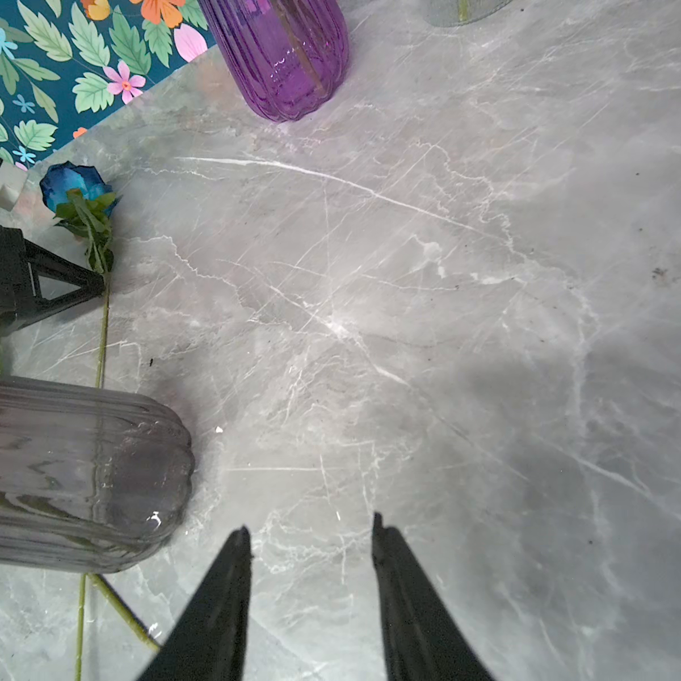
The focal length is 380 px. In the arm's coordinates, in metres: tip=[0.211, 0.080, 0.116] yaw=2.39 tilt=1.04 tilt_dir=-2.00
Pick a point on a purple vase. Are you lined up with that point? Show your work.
Purple vase: pixel (283, 41)
Spot straight below the gripper: (419, 545)
Offset right in the picture ≈ -0.045 m
Offset up in the picture ≈ 0.338 m
Picture right, in the arm's axes = (cos(yaw), sin(yaw)) = (cos(2.39), sin(2.39)) = (-0.731, 0.683)
Picture up, in the arm's axes = (-sin(yaw), cos(yaw)) = (-0.683, -0.731)
Move = offset right × picture right + offset up × picture up = -0.045 × (-0.731, 0.683) + 0.338 × (-0.683, -0.731) = (-0.198, -0.278) m
Target = tip + move = (0.211, 0.080) + (-0.198, -0.278) = (0.013, -0.198) m
Distance to move = √((-0.198)² + (-0.278)²) = 0.341 m
Lined up (within 0.02 m)? 0.341 ≥ 0.02, so no
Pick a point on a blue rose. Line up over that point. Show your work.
Blue rose: pixel (67, 176)
Spot straight below the gripper: (419, 545)
Offset right in the picture ≈ -0.306 m
Offset up in the picture ≈ 0.326 m
Picture right, in the arm's axes = (cos(yaw), sin(yaw)) = (cos(2.39), sin(2.39)) = (-0.731, 0.683)
Picture up, in the arm's axes = (-sin(yaw), cos(yaw)) = (-0.683, -0.731)
Move = offset right × picture right + offset up × picture up = -0.306 × (-0.731, 0.683) + 0.326 × (-0.683, -0.731) = (0.001, -0.447) m
Target = tip + move = (0.211, 0.080) + (0.001, -0.447) = (0.212, -0.367) m
Distance to move = √(0.001² + (-0.447)²) = 0.447 m
Lined up to begin with (within 0.02 m)? 0.447 ≥ 0.02, so no
